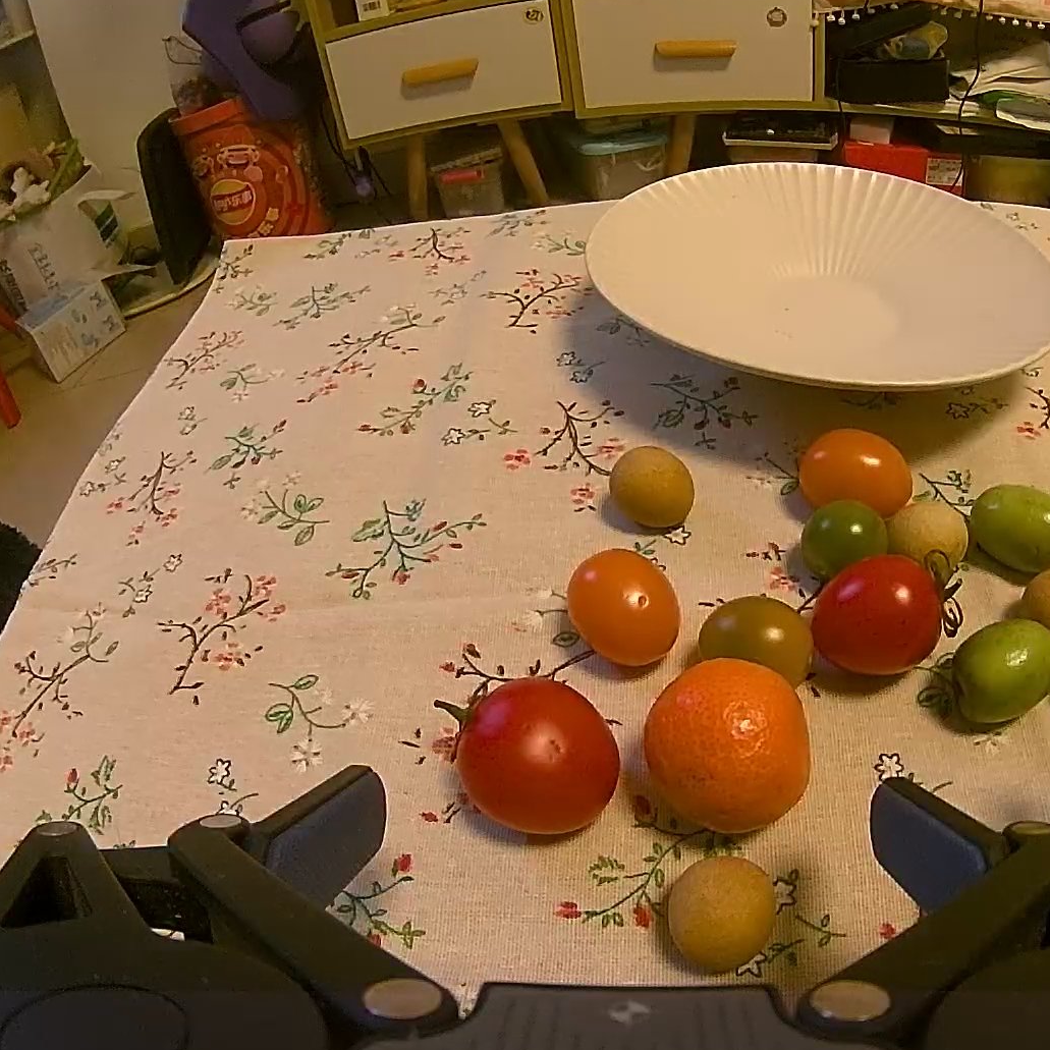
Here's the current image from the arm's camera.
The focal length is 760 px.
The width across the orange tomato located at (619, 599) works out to thirty-five millimetres.
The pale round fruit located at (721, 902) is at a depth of one hundred sixty-two millimetres.
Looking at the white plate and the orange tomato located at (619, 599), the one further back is the white plate.
